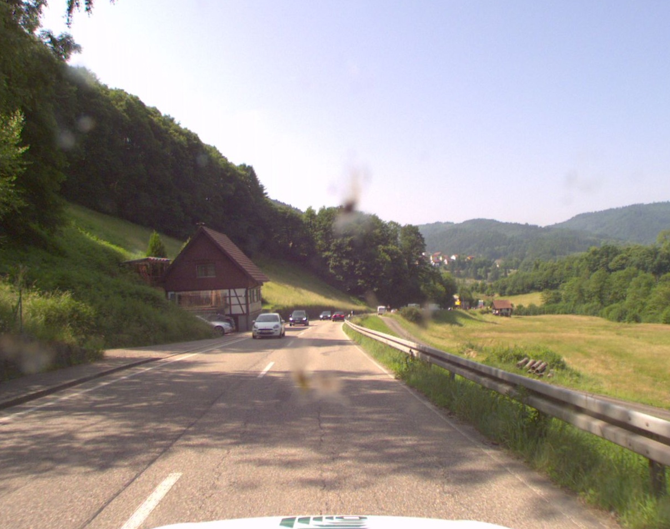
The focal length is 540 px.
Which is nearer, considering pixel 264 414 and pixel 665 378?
pixel 264 414

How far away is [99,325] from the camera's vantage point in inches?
867

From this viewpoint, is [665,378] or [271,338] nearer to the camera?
[271,338]

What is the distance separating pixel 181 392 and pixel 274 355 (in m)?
8.73

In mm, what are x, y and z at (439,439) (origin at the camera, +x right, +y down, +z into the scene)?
(1244, 2094, 6385)

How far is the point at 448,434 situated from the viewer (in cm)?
664

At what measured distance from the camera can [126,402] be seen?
926 cm

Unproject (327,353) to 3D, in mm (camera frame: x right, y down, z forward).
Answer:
(-321, 3268, 19537)

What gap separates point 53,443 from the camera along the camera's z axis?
6320mm

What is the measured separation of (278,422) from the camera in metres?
7.48

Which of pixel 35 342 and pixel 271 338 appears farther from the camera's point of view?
pixel 271 338

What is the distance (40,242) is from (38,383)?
24.3 m

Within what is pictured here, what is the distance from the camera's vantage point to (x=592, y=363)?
78472 millimetres

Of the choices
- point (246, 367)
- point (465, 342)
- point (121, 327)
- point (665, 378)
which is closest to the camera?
point (246, 367)

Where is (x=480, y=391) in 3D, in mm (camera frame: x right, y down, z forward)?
(1970, 1726, 7301)

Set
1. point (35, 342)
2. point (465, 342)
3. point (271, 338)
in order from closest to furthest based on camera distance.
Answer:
point (35, 342) → point (271, 338) → point (465, 342)

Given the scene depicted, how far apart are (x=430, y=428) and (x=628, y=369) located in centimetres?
7514

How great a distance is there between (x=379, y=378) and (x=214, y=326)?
22.0 metres

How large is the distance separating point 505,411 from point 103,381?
31.8 ft

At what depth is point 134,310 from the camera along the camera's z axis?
1009 inches

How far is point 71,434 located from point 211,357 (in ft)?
39.3

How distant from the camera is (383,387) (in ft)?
35.1

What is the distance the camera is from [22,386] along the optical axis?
35.0 feet
